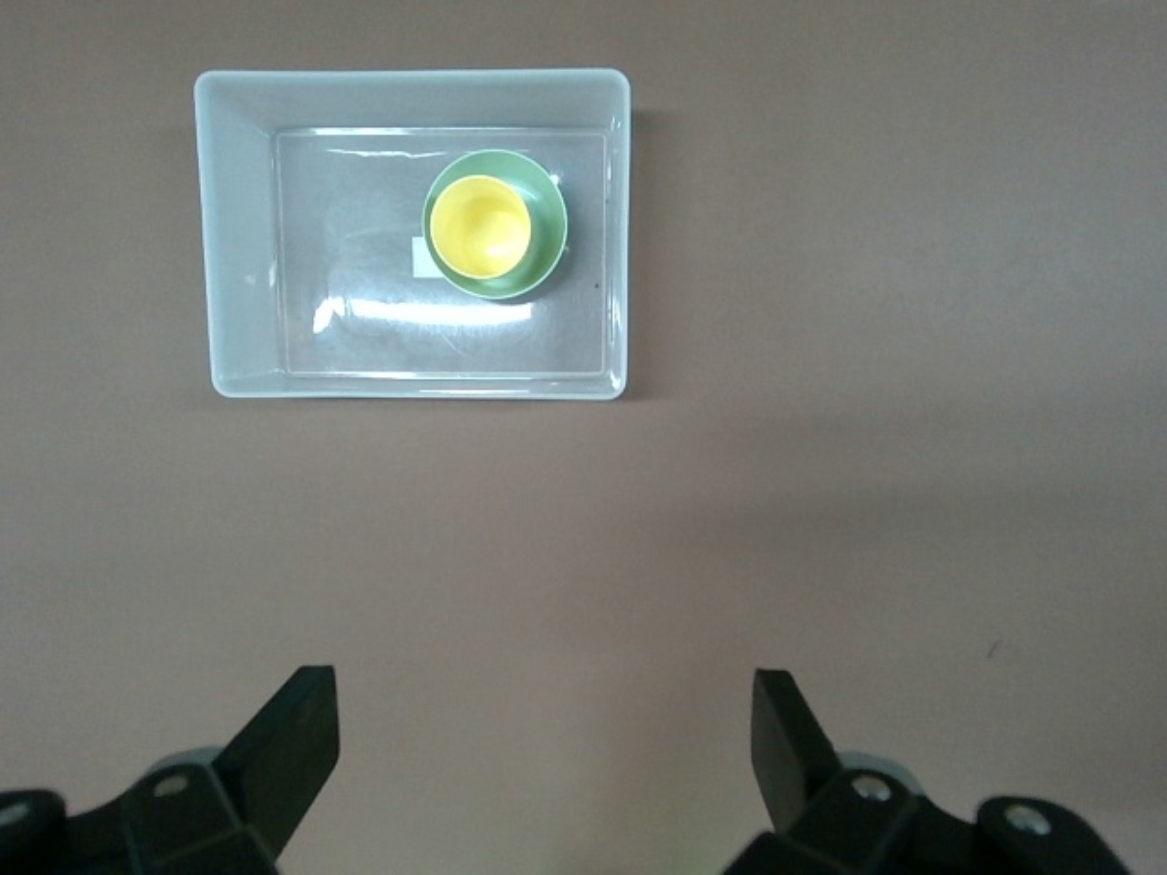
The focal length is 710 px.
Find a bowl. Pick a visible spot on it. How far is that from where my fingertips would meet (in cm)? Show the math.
Where the fingertips would meet: pixel (544, 712), depth ≈ 16.4 cm
Bowl: pixel (544, 256), depth ≈ 58.0 cm
Forward = object depth − fingertip depth = 58.0 − 16.4 = 41.6 cm
Right of the fingertips ≈ -2.7 cm
Down from the fingertips ≈ -21.8 cm
Distance = √(forward² + right² + down²) = √(41.6² + (-2.7)² + (-21.8)²) = 47.0 cm
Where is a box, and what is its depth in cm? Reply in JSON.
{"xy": [349, 203], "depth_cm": 62.1}
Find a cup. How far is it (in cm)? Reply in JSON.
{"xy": [484, 223], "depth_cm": 55.6}
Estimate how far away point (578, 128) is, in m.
0.61
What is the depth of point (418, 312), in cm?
63.3
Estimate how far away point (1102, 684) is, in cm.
67.1
